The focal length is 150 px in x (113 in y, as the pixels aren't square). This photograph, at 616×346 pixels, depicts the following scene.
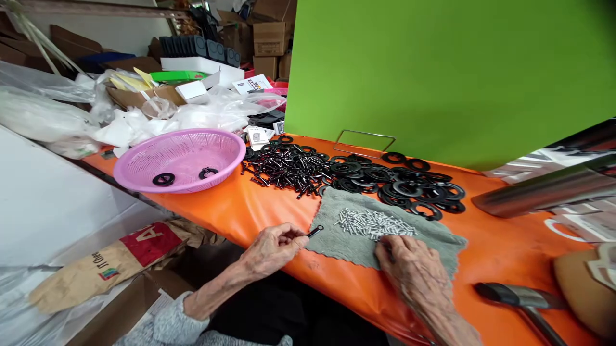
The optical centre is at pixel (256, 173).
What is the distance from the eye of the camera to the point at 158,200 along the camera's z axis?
16.46 inches

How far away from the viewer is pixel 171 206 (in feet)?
1.301

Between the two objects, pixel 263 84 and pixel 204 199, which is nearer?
pixel 204 199

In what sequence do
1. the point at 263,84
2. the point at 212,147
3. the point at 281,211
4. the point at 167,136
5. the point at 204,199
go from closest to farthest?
the point at 281,211, the point at 204,199, the point at 167,136, the point at 212,147, the point at 263,84

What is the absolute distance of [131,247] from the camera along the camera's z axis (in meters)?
0.550

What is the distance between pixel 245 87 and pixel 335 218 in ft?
2.928

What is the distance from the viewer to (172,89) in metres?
0.596

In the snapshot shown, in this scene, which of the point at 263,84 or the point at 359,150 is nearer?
the point at 359,150

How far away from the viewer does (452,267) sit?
9.98 inches

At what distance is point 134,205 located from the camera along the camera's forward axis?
0.680 meters

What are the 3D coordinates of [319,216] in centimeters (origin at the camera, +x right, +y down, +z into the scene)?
(14.0, 12.7, 33.3)

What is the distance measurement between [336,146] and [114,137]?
33.33 inches

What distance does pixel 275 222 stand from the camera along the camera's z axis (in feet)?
1.085

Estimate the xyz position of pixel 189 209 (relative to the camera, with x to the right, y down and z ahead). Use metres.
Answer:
(-0.168, 0.122, 0.377)

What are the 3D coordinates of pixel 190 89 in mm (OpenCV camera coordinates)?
(-233, -387, 526)

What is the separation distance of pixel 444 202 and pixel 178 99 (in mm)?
957

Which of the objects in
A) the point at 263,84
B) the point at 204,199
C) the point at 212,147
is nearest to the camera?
the point at 204,199

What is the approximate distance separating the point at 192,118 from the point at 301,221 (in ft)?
1.870

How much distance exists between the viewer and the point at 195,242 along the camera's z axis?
66.9cm

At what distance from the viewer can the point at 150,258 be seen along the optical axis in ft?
1.807

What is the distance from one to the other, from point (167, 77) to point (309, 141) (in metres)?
0.691

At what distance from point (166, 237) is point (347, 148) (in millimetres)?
841

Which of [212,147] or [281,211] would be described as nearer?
[281,211]
